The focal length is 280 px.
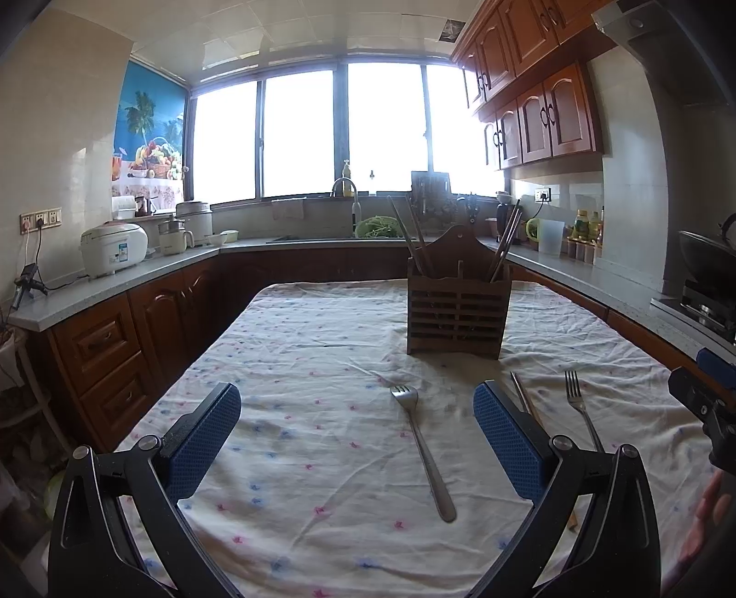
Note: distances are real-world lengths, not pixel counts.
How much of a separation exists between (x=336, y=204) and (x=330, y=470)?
72.50 inches

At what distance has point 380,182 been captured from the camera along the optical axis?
1980 mm

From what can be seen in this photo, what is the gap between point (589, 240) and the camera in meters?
1.005

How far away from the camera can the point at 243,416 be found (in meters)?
0.272

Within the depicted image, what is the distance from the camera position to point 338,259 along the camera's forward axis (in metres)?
1.428

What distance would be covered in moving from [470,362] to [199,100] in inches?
111.40

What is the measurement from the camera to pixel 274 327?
0.511 metres

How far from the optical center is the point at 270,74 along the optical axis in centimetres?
170.9

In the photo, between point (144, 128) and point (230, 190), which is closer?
point (144, 128)

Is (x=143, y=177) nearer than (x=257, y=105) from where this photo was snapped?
Yes

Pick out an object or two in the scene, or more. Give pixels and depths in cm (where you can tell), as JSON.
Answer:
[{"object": "wide bright window", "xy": [341, 134]}, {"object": "wooden utensil holder", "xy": [457, 313], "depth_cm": 37.4}, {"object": "fork", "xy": [422, 447], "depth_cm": 23.0}, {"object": "grey counter", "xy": [115, 276]}, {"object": "white tablecloth", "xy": [299, 350], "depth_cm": 42.4}]

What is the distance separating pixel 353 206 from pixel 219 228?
1060mm

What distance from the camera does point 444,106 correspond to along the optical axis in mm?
1780

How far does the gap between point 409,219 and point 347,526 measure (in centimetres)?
180.6

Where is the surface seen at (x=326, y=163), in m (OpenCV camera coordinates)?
(-0.207, -1.061, 1.984)

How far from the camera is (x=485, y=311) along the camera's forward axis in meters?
0.363

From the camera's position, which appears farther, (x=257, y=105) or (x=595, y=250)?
(x=257, y=105)

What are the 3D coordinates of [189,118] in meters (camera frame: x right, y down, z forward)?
(-1.443, -1.605, 1.791)
